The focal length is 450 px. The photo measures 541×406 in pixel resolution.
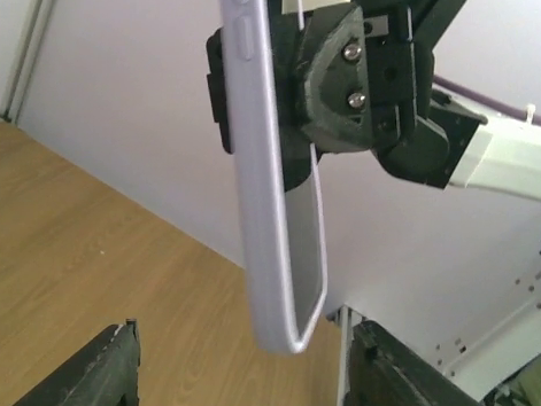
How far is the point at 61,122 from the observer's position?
0.816 m

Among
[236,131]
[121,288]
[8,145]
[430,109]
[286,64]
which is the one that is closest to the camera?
[236,131]

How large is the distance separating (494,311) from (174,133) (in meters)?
0.555

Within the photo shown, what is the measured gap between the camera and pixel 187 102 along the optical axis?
2.491 ft

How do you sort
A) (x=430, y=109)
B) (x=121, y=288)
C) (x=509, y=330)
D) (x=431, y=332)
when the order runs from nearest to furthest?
1. (x=430, y=109)
2. (x=509, y=330)
3. (x=121, y=288)
4. (x=431, y=332)

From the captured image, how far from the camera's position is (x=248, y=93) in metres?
0.113

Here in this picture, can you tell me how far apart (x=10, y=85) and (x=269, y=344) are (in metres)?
0.857

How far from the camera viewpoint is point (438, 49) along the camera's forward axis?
0.662m

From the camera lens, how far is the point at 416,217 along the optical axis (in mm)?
766

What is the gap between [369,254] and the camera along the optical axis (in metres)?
0.806

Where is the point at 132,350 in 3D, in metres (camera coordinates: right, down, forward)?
(-0.029, 0.031, 0.094)

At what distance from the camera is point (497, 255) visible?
766 millimetres

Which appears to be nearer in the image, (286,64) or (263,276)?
(263,276)

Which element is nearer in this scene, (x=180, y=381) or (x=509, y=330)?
(x=509, y=330)

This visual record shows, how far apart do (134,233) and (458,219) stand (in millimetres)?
524

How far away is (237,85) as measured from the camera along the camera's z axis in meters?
0.113

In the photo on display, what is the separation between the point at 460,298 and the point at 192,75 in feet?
1.969

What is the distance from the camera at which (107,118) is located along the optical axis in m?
0.796

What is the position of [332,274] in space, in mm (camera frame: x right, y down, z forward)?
(111, 130, 834)

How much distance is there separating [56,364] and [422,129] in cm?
42.2

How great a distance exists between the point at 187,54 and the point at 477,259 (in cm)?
59.0

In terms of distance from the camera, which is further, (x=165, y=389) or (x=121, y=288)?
(x=121, y=288)

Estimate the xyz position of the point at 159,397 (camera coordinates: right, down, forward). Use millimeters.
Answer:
(-124, 216, 496)
